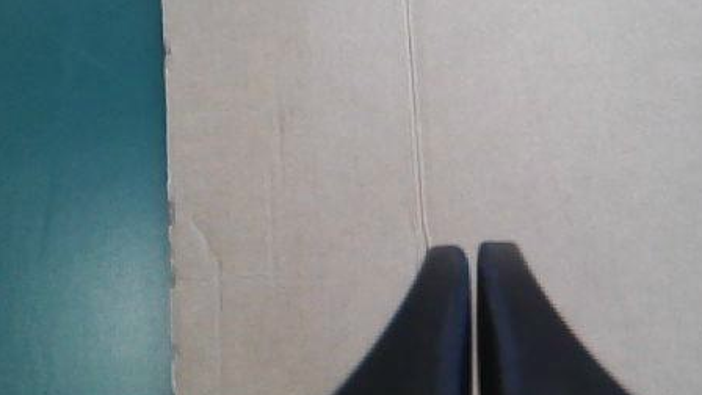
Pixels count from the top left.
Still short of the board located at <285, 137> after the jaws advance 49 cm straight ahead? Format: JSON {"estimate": false}
